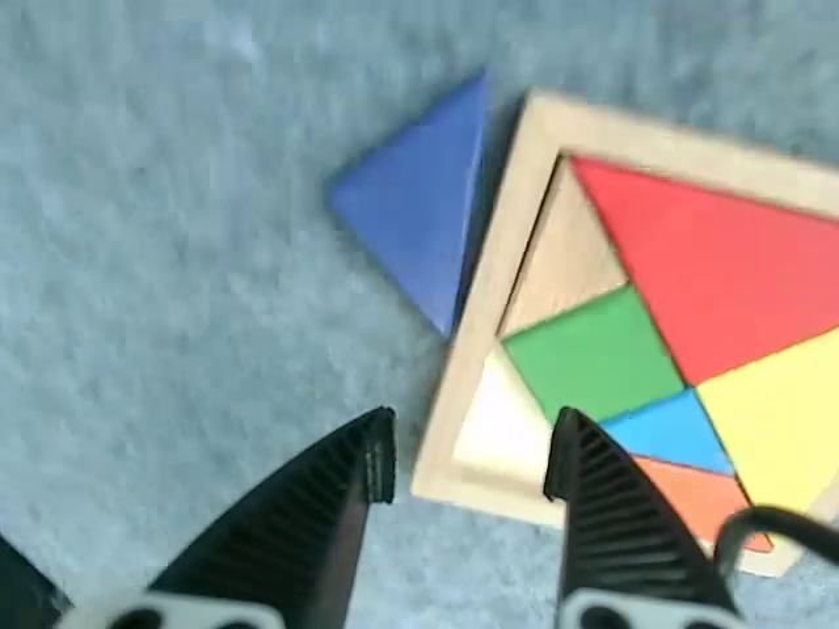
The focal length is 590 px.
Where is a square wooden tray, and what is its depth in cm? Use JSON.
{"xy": [488, 295], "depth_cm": 14.9}
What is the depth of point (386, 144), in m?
0.137
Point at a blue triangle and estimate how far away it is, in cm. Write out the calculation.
Position in the image: (413, 223)
Endpoints: (335, 180), (475, 205)
Size in the image = sqrt((475 - 335)^2 + (205 - 180)^2) = 142 px
Physical size ≈ 3.4 cm
Depth = focal length * physical size / size in the image = 590 * 3.4 / 142 = 14.1 cm
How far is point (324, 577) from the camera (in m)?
0.084
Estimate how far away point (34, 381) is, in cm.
17.9
